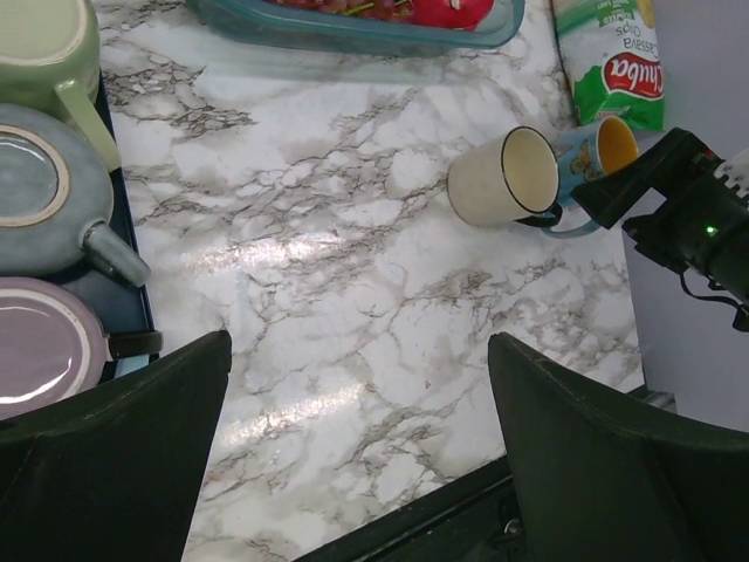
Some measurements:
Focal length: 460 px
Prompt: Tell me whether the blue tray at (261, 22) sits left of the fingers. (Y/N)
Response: Y

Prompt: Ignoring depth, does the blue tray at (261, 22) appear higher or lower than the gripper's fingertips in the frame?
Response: Higher

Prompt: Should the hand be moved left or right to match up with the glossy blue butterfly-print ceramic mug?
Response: Right

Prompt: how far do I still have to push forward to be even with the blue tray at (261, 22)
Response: 27.1 cm

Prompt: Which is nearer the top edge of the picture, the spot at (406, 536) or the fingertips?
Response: The fingertips

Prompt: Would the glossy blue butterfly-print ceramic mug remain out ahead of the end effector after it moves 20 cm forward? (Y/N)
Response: Y

